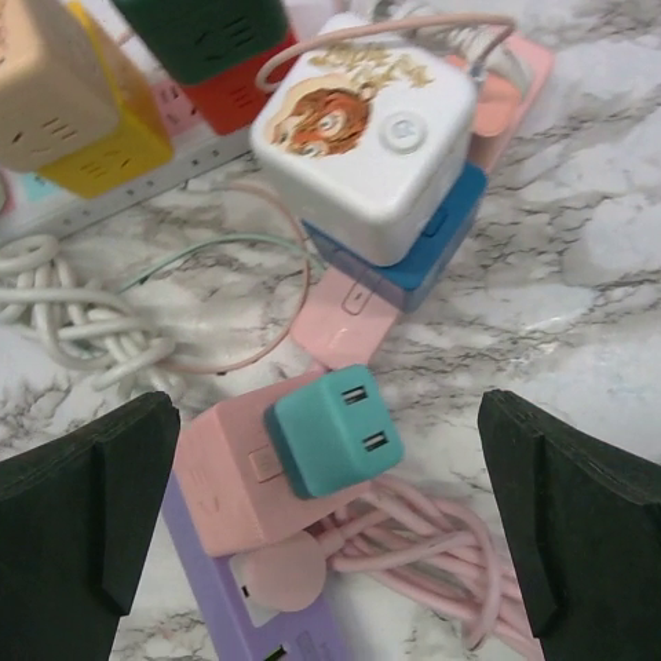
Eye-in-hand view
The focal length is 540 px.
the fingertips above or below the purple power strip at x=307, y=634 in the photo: Above.
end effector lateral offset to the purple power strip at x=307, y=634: Left 1.4 centimeters.
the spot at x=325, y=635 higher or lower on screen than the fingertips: Lower.
